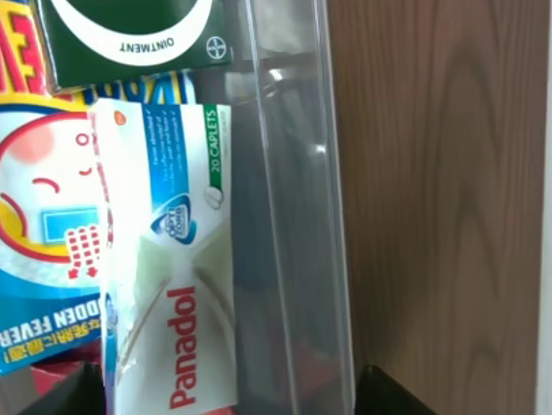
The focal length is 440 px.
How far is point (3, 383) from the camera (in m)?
0.199
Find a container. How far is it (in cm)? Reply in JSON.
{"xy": [295, 199], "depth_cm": 26.0}
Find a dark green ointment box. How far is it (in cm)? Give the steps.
Location: (140, 29)
Edges: (42, 41), (227, 41)
Size in pixels = 227 − 42 = 185 px
Actual size ≈ 6.2 cm
Distance from the camera = focal length × actual size ÷ size in pixels = 440 × 6.2 ÷ 185 = 14.7 cm
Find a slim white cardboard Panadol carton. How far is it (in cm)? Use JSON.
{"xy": [167, 268], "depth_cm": 16.0}
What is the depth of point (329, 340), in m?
0.296
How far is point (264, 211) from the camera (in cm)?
25.1
